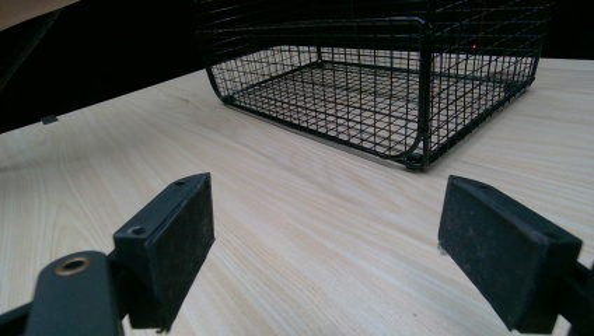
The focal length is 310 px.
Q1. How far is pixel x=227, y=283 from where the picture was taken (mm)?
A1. Approx. 168 mm.

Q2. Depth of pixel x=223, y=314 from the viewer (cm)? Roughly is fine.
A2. Approx. 15 cm.

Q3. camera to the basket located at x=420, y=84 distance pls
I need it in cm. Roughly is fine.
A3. Approx. 19 cm.

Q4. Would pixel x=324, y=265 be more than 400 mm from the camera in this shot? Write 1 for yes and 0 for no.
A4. 0

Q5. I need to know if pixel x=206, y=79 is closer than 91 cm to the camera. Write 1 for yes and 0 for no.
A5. 1

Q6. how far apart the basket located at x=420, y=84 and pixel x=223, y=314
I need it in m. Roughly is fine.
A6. Approx. 0.17 m.

